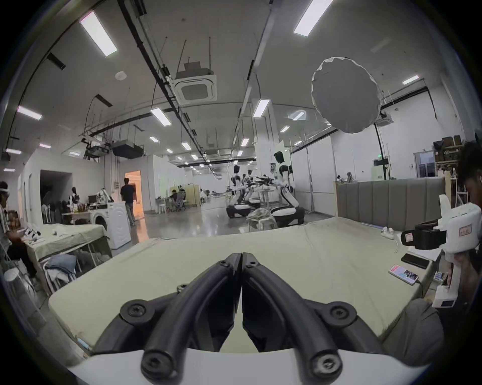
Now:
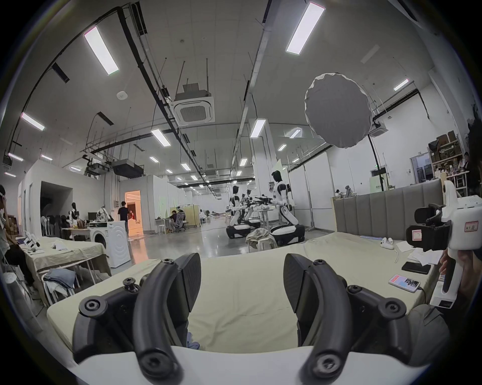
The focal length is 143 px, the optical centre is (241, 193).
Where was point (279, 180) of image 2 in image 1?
[281, 161]
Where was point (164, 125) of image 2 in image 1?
[165, 104]
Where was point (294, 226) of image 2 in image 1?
[294, 208]
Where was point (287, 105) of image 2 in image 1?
[292, 86]
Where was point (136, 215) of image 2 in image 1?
[137, 195]
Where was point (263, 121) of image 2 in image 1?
[267, 101]
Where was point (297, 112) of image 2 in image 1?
[303, 94]
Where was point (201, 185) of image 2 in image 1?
[201, 164]
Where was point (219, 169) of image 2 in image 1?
[220, 148]
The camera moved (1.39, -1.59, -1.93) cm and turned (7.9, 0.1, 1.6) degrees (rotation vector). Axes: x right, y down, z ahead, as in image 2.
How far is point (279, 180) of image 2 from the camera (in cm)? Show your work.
In image 1: (281, 161)
Lens distortion: small
With the camera's turn undone = (281, 161) rotated by (-7.9, -0.1, -1.6) degrees = (279, 180)
Shift in x = 279 - 279 = 0 px, too small to triangulate
Depth ≈ 296.2 cm
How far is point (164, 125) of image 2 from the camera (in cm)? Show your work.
In image 1: (165, 104)
Lens distortion: too large to triangulate
Depth ≈ 534.7 cm
